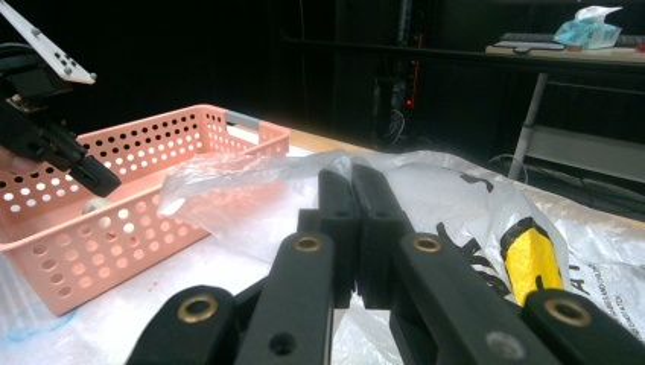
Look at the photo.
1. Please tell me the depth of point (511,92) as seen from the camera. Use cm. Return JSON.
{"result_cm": 149.1}
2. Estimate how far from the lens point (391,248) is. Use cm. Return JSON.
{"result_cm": 7.9}
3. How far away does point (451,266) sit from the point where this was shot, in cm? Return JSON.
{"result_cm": 6.5}
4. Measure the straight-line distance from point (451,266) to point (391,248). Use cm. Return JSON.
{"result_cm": 1.7}
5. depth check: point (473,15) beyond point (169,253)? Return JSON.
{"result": true}
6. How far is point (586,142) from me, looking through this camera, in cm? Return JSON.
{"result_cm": 137.0}
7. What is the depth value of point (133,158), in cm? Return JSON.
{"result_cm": 46.9}
